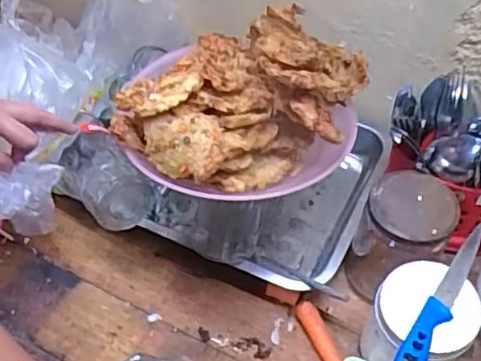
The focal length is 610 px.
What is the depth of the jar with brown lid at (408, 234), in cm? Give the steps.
Edges: (431, 175), (365, 300)
Real span ~ 14.3 cm
Span in pixels = sqrt((431 - 365)**2 + (300 - 175)**2) = 141 px
Distance = focal length * real span / span in pixels = 610 * 14.3 / 141 = 61.9 cm
